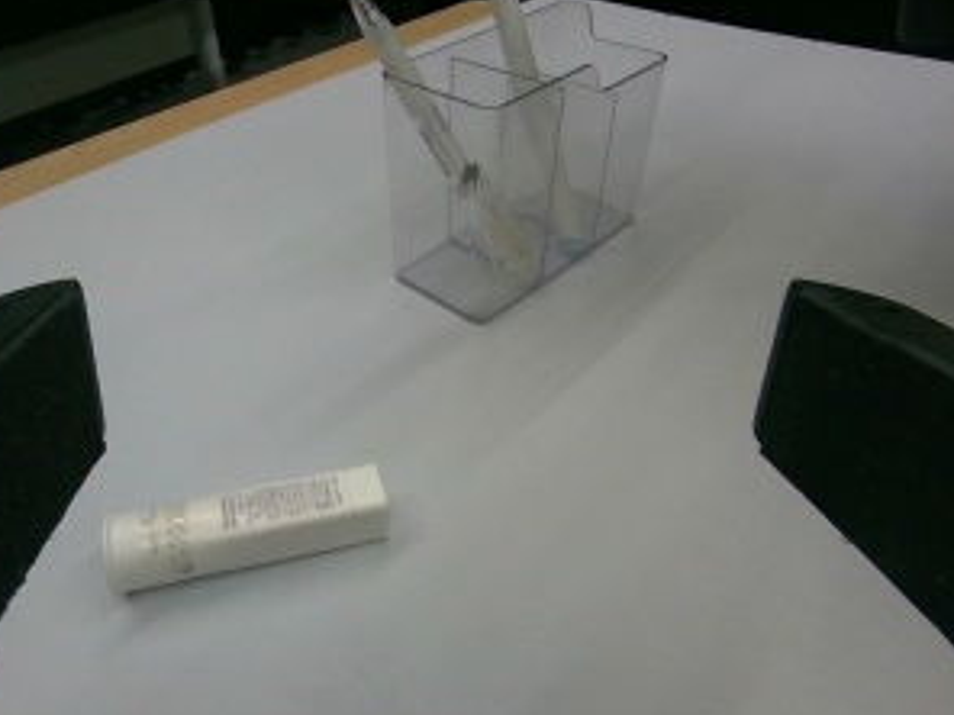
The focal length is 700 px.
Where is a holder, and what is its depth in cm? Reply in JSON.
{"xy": [497, 223], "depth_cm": 28.5}
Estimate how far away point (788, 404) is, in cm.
9.0
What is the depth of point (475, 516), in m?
0.24
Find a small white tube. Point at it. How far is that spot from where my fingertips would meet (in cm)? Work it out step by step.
Where the fingertips would meet: pixel (439, 350), depth ≈ 11.2 cm
Small white tube: pixel (314, 513), depth ≈ 22.1 cm
Ahead = object depth − fingertip depth = 22.1 − 11.2 = 10.9 cm
Right of the fingertips ≈ -3.0 cm
Down from the fingertips ≈ 5.3 cm
Straight-line distance = √(ahead² + right² + down²) = √(10.9² + (-3.0)² + 5.3²) = 12.5 cm
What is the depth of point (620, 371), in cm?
28.8
